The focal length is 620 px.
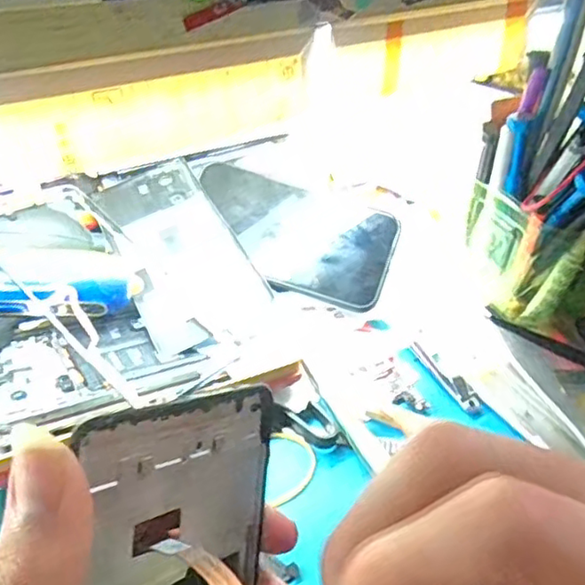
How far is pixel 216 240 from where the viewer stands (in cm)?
40.8

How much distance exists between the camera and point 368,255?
415 mm

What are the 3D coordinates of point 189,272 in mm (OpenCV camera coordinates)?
(-65, -13, 392)

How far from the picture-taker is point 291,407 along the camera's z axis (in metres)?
0.353

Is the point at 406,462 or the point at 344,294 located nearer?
the point at 406,462

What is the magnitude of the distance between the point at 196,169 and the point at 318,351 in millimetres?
162

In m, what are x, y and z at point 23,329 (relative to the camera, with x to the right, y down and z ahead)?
(-0.152, 0.021, 0.352)

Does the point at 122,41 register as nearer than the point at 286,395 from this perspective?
Yes

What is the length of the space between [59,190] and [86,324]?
0.108m

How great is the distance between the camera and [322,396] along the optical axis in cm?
36.0

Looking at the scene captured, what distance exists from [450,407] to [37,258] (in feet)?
0.829

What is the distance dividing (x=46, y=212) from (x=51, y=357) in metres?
0.096

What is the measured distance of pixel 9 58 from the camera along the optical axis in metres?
0.240

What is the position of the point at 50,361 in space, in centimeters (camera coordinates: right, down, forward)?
(-13.1, 3.7, 33.6)

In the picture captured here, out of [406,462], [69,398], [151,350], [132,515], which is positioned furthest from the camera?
[151,350]

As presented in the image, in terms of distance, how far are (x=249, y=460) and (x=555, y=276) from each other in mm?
239

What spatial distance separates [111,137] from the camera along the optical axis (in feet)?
0.897

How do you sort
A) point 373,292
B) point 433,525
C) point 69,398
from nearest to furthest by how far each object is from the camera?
1. point 433,525
2. point 69,398
3. point 373,292

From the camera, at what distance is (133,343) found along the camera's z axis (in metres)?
0.353

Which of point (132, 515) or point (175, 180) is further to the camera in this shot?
point (175, 180)

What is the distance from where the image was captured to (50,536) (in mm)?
139

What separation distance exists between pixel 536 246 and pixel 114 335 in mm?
248

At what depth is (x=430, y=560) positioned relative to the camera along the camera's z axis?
107 mm
